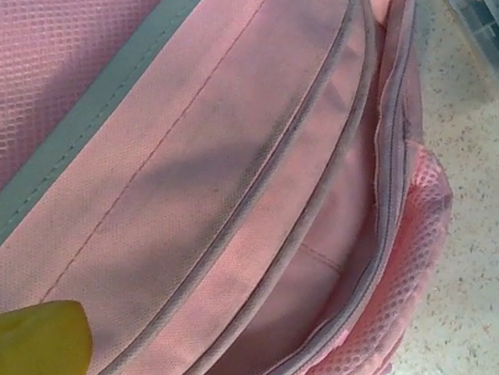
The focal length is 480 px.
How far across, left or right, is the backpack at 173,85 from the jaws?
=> 4.8 cm to the left
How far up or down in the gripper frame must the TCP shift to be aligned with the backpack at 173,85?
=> 2.3 cm up
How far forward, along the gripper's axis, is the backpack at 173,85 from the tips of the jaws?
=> 7.5 cm
